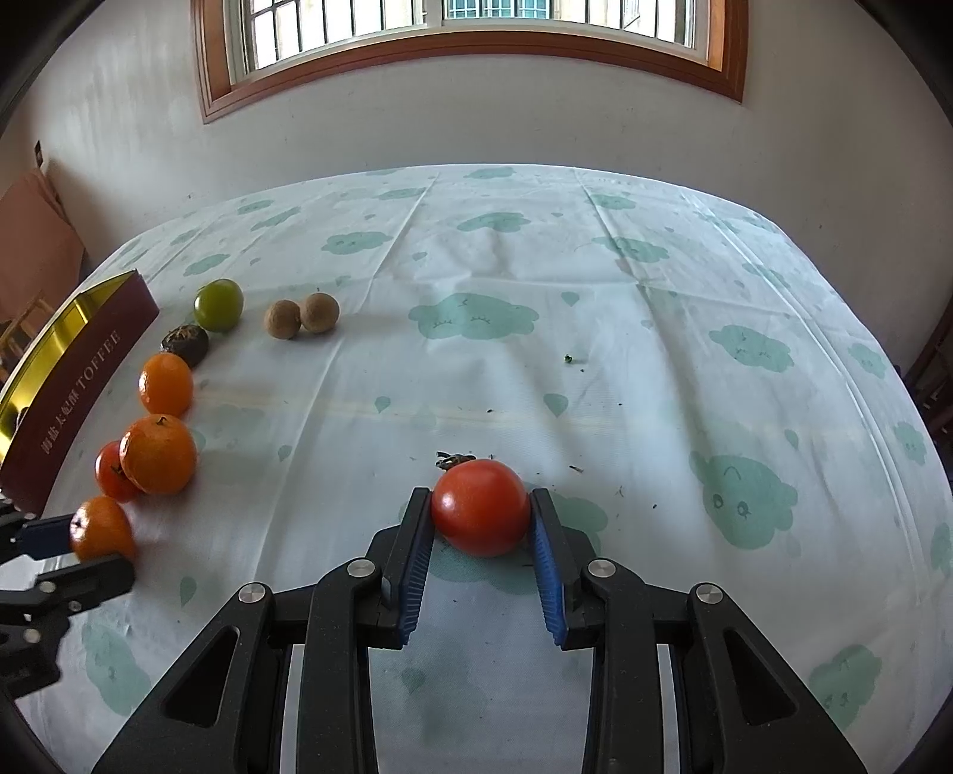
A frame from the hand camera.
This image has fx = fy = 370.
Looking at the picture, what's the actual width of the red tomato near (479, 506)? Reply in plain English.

Somewhere near 2.9cm.

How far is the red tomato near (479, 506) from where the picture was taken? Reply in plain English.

The camera is 9.9cm from the red tomato near (479, 506).

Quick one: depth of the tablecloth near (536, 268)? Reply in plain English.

Looks like 23.1cm.

